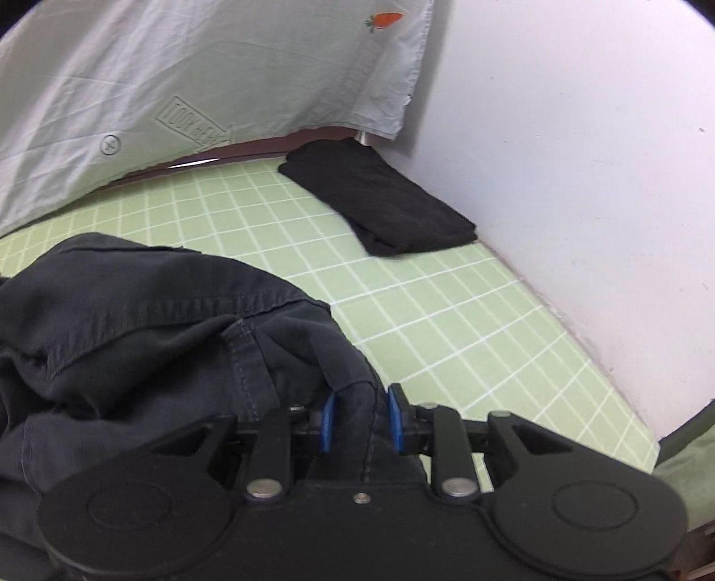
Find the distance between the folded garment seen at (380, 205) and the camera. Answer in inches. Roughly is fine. 15
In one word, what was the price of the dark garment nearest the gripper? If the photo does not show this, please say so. Unknown
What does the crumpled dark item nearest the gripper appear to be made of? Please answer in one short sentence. It appears to be made of woven fabric.
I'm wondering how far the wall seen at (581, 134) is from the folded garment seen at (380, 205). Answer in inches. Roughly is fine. 10
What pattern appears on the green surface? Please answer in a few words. A grid of white lines
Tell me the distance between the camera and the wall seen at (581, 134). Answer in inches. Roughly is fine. 11
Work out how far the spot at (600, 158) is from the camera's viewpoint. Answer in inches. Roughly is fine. 10
